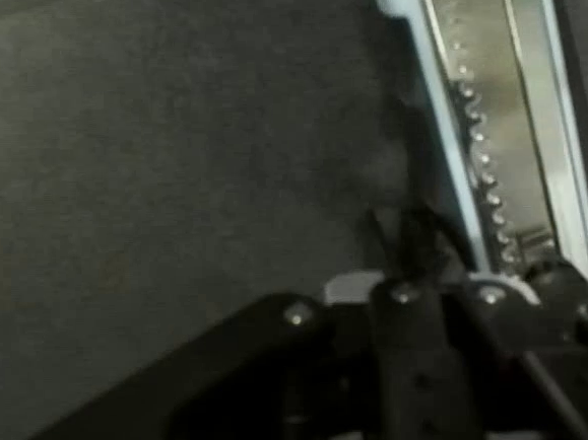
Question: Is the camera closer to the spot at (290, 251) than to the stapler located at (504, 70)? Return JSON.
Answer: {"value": false}

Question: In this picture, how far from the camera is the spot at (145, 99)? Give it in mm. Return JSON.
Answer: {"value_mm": 157}

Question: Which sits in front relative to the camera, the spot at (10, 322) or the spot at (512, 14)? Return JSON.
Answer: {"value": "spot at (512, 14)"}

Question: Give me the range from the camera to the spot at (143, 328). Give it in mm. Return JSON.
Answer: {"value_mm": 187}

